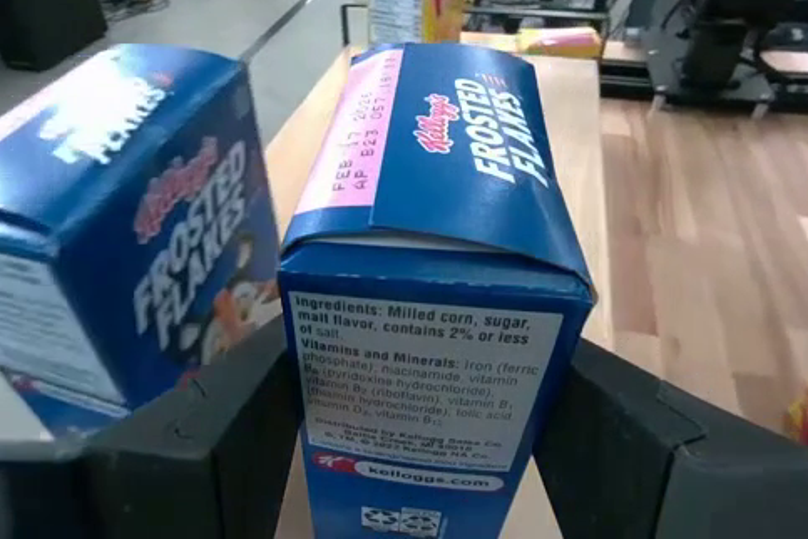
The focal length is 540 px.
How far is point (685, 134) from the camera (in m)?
0.60
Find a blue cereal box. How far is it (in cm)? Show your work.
Location: (437, 285)
Endpoints: (281, 291), (591, 291)
Size in pixels = 591 − 281 = 310 px
Actual size ≈ 4.1 cm
Depth = focal length × actual size ÷ size in pixels = 540 × 4.1 ÷ 310 = 7.1 cm
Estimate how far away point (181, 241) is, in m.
0.12
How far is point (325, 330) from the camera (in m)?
0.08
